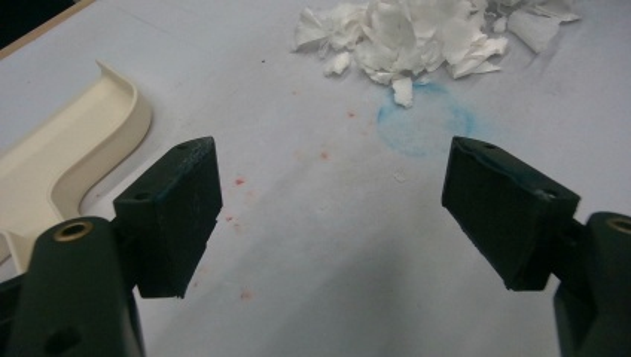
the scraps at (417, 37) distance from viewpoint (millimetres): 187
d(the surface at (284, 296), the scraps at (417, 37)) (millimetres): 158
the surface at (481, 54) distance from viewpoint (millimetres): 175
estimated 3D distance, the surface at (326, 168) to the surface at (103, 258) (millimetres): 109
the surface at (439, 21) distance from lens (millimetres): 192
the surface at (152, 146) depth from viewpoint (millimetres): 197
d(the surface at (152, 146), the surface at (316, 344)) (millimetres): 151
